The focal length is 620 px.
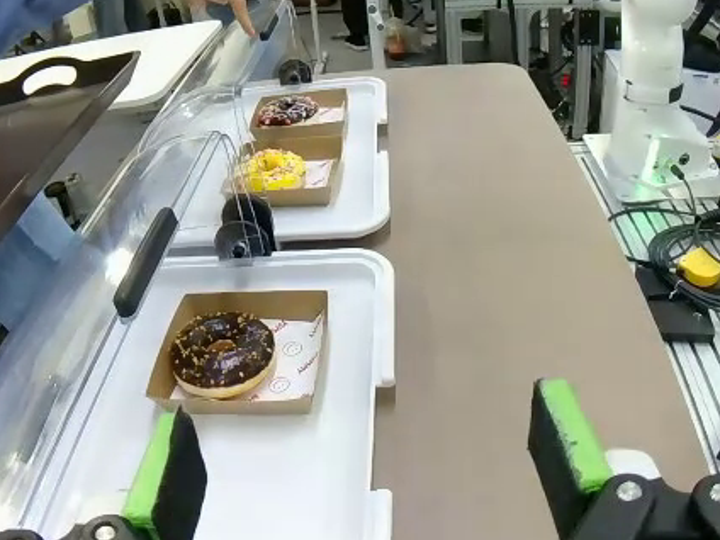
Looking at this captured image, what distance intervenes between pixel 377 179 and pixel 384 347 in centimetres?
27.4

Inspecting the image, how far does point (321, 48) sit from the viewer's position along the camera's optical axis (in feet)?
12.519

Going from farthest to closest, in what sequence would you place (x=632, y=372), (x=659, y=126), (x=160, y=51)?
(x=160, y=51), (x=659, y=126), (x=632, y=372)

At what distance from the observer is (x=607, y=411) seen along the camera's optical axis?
47.1 cm

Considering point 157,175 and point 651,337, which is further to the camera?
point 651,337

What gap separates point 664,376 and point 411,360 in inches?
8.93

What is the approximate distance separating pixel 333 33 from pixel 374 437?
4062 mm

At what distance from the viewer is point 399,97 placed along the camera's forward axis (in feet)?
3.234

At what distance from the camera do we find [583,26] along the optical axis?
2.335 m

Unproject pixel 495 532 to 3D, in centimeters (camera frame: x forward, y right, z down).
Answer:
(40.1, 9.7, 18.4)

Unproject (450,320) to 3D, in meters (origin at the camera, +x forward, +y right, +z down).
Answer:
(0.573, 0.085, 0.047)

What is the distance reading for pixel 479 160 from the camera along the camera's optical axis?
80.4 centimetres

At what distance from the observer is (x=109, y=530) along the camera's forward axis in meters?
0.093

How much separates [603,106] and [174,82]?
74.65 inches

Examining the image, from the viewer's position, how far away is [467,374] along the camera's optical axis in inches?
20.44

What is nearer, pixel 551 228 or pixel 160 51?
pixel 551 228

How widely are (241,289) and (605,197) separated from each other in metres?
0.657

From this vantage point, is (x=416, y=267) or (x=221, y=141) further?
(x=416, y=267)

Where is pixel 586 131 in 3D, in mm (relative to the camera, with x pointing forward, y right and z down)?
(2584, 1021, -601)

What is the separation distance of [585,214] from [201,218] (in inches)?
17.80

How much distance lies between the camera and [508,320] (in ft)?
1.853

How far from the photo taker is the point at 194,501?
0.405 ft

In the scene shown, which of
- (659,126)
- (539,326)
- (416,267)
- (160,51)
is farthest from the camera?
(160,51)
